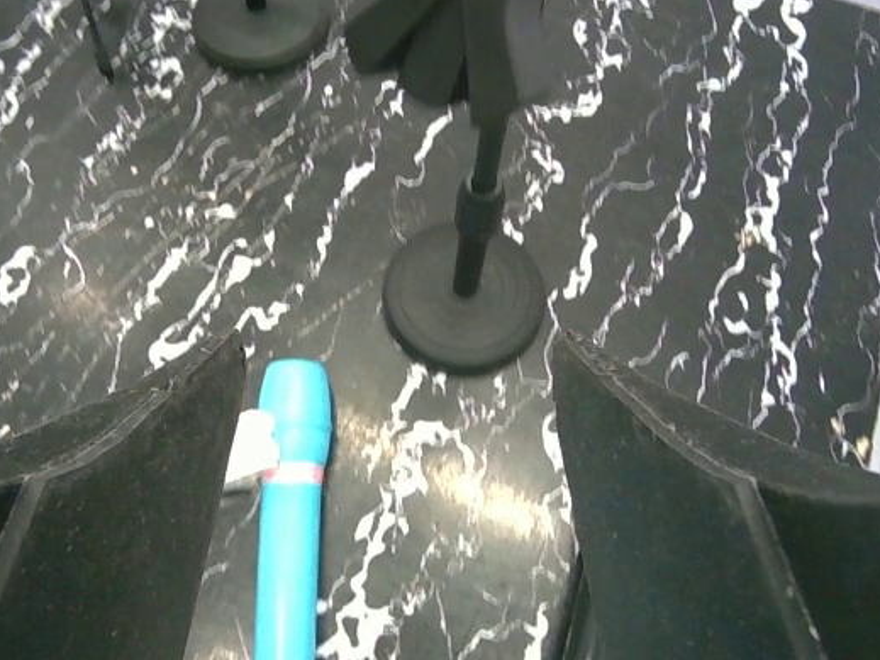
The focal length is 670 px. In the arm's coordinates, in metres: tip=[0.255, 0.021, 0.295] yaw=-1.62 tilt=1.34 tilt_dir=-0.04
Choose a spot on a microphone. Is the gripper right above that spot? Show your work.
Microphone: at (294, 397)
Where the gripper would land: (409, 508)
Error right in the picture ≈ -0.067 m
Error up in the picture ≈ 0.056 m
Picture right, in the arm's axes = (cos(yaw), sin(yaw)) = (cos(-1.62), sin(-1.62)) = (-0.049, -0.999)
Picture up, in the arm's axes = (-sin(yaw), cos(yaw)) = (0.999, -0.049)
Move = error right * picture right + error up * picture up = -0.067 * (-0.049, -0.999) + 0.056 * (0.999, -0.049) = (0.059, 0.064) m
Target = tip + move = (0.255, 0.021) + (0.059, 0.064) = (0.314, 0.085) m
Distance to move = sqrt(0.059^2 + 0.064^2) = 0.087 m
Lined up (within 0.02 m)? 0.087 >= 0.02, so no
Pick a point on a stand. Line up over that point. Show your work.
Stand: at (456, 24)
Where the gripper would land: (409, 508)
Error right in the picture ≈ 0.015 m
Error up in the picture ≈ 0.080 m
Picture right, in the arm's axes = (cos(yaw), sin(yaw)) = (cos(-1.62), sin(-1.62)) = (-0.049, -0.999)
Picture up, in the arm's axes = (-sin(yaw), cos(yaw)) = (0.999, -0.049)
Move = error right * picture right + error up * picture up = 0.015 * (-0.049, -0.999) + 0.080 * (0.999, -0.049) = (0.079, -0.019) m
Target = tip + move = (0.255, 0.021) + (0.079, -0.019) = (0.334, 0.002) m
Distance to move = sqrt(0.079^2 + (-0.019)^2) = 0.081 m
Lined up before moving (within 0.02 m)? 0.081 >= 0.02, so no
